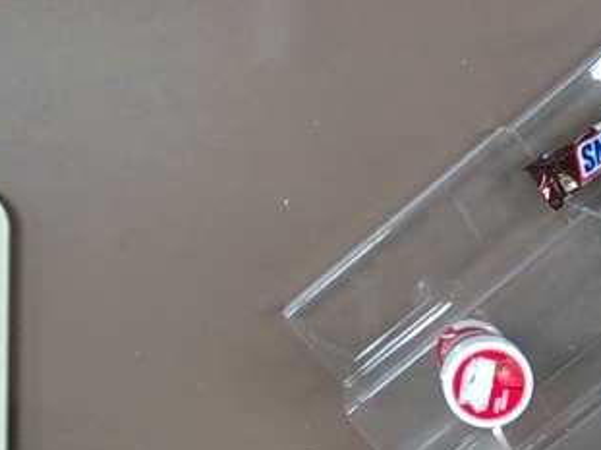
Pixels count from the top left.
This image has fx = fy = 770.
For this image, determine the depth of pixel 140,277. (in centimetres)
Roughly 61.9 cm
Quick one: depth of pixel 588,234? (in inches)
Roughly 22.6 in
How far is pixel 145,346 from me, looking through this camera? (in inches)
Roughly 24.5 in
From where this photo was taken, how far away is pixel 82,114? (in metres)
Roughly 0.618 m
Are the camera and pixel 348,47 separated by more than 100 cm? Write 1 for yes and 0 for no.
0
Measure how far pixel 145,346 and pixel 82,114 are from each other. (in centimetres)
Roughly 18.8 cm
